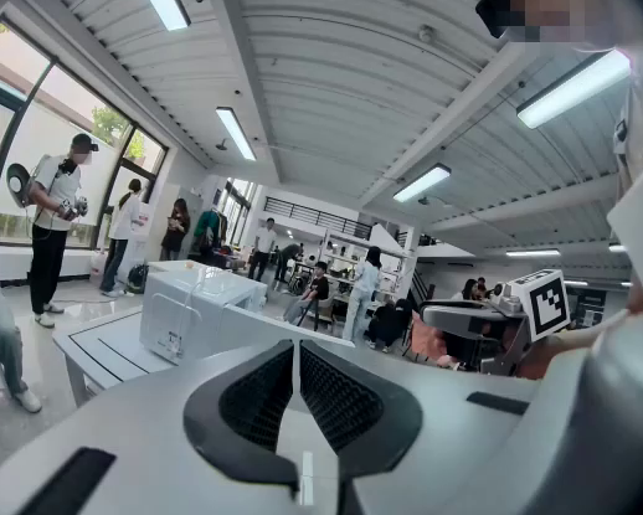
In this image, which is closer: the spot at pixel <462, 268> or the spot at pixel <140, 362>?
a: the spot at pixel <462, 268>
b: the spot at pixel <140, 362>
b
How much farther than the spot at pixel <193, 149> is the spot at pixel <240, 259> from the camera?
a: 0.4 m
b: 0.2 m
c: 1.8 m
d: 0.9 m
c
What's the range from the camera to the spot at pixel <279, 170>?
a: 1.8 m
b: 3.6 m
b
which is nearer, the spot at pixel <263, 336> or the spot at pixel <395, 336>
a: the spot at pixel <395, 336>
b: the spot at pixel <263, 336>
b
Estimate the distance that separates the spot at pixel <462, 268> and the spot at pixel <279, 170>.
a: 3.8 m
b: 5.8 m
b
